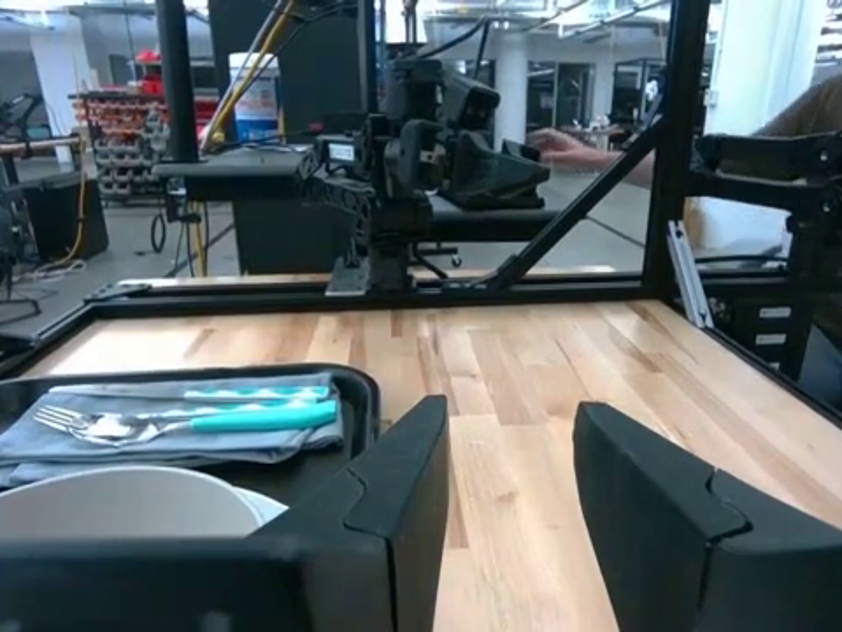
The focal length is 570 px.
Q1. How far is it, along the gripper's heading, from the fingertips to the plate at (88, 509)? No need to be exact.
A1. approx. 13 centimeters

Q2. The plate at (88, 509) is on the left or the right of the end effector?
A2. left

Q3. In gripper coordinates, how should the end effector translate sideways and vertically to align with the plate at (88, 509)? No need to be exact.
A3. left by 19 centimeters, down by 13 centimeters

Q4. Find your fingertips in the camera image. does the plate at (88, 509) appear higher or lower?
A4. lower

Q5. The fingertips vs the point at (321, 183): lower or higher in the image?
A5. lower

